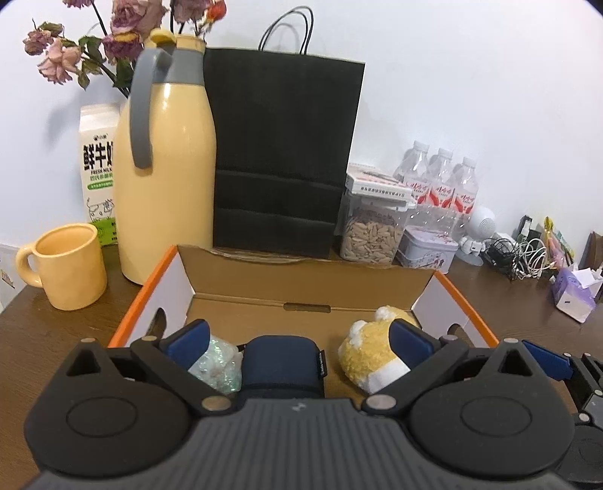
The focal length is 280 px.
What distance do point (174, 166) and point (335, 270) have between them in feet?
0.713

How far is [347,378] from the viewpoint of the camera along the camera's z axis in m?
0.253

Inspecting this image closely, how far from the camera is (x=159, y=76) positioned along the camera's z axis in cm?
23.7

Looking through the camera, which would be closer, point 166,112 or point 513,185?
point 166,112

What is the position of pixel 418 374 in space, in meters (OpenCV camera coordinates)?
(0.035, 0.036, 0.072)

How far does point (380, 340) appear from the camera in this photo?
0.745 ft

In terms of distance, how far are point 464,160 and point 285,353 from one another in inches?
21.07

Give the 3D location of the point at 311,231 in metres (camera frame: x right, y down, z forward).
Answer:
(0.020, -0.033, 0.461)

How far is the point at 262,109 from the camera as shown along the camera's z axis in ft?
1.256

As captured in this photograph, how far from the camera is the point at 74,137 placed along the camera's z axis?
0.449 metres

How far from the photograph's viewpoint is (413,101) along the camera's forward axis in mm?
473

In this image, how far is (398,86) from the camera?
46.0cm

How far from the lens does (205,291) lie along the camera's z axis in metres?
0.328

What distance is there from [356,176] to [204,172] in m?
0.220

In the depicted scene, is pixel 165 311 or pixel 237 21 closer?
pixel 165 311

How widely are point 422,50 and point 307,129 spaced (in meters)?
0.326

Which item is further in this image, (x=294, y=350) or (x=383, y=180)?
(x=383, y=180)
